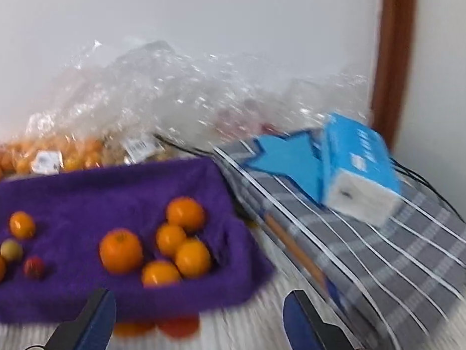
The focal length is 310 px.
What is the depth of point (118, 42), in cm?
44.5
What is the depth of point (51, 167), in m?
0.44
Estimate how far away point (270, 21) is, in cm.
45.0
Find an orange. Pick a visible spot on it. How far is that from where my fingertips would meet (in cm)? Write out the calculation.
Where the fingertips would meet: pixel (202, 299), depth ≈ 12.9 cm
Orange: pixel (185, 212), depth ≈ 32.0 cm
Forward = object depth − fingertip depth = 32.0 − 12.9 = 19.1 cm
Right of the fingertips ≈ -1.5 cm
Down from the fingertips ≈ -3.9 cm
Distance = √(forward² + right² + down²) = √(19.1² + (-1.5)² + (-3.9)²) = 19.6 cm
